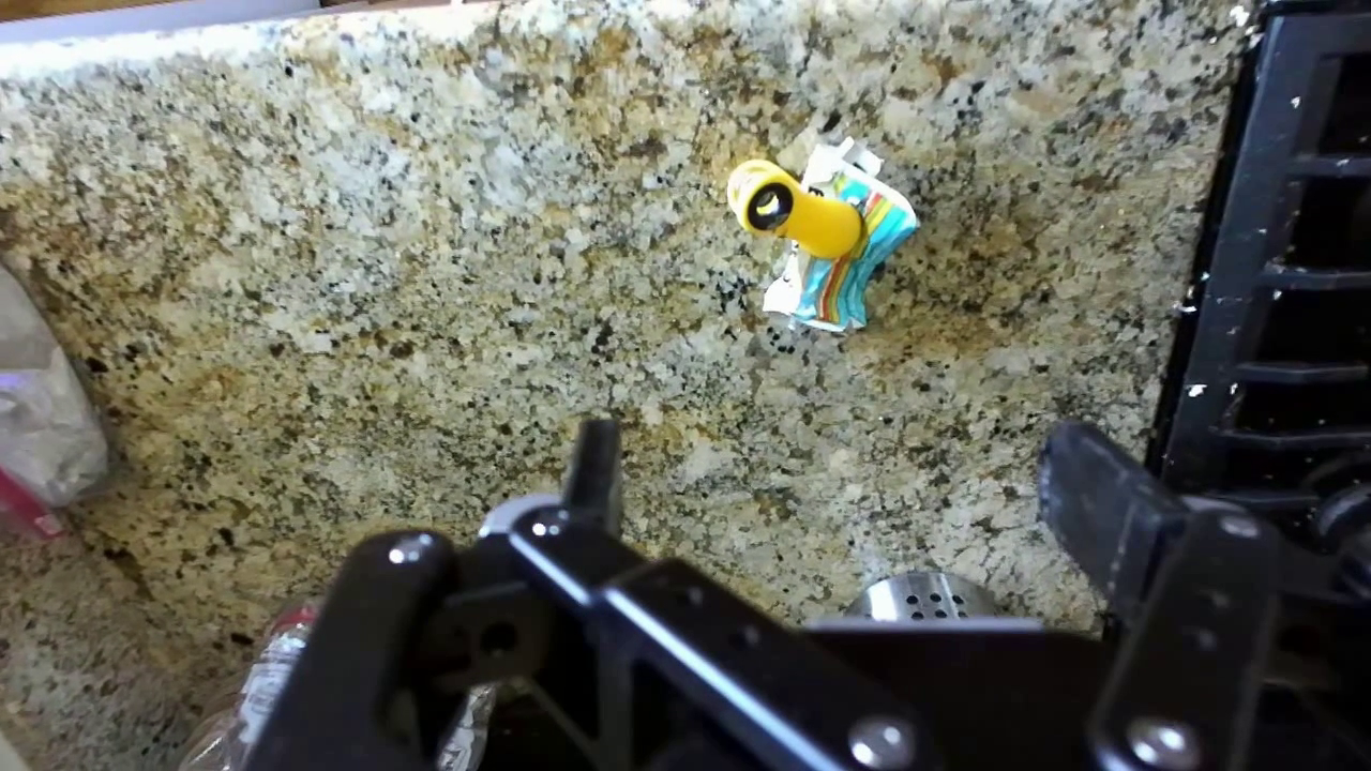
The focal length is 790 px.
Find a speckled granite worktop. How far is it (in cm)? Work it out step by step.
Position in the image: (428, 268)
Opposite edges: (87, 385), (1158, 385)
Apparent span = 1158 − 87 = 1071 px
True span ≈ 66.7 cm
Depth = focal length × true span / apparent span = 790 × 66.7 / 1071 = 49.2 cm
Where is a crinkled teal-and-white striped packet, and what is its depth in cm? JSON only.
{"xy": [841, 288], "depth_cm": 43.9}
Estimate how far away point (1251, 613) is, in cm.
9.0
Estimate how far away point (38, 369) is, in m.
0.476
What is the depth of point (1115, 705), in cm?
7.4
